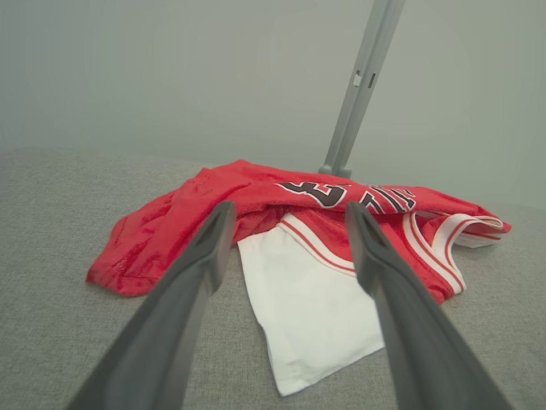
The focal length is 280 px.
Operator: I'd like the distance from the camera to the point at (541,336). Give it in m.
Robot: 0.239 metres
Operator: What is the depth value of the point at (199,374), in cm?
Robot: 17.3 centimetres
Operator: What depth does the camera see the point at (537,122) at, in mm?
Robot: 743 millimetres
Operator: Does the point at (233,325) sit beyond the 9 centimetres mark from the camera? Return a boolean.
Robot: true
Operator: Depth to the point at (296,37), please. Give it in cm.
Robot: 56.8 centimetres
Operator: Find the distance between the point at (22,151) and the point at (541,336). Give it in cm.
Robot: 58.9 centimetres
